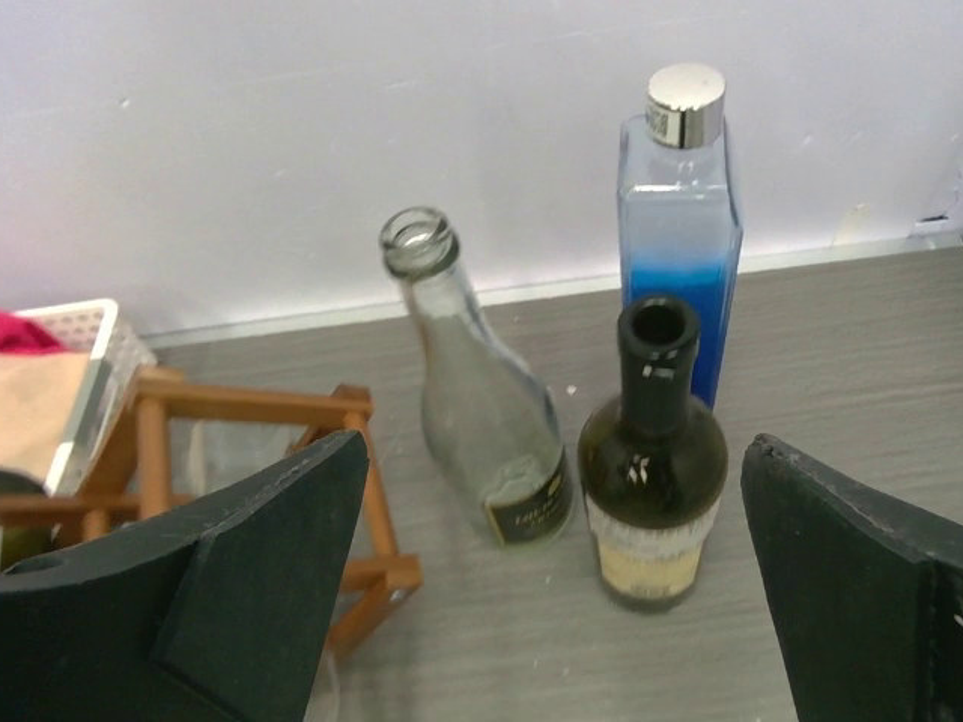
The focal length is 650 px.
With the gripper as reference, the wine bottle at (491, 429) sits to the left.
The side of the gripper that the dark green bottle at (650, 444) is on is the right.
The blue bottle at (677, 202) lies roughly 18 centimetres from the fingertips.
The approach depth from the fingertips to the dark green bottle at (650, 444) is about 8 centimetres.
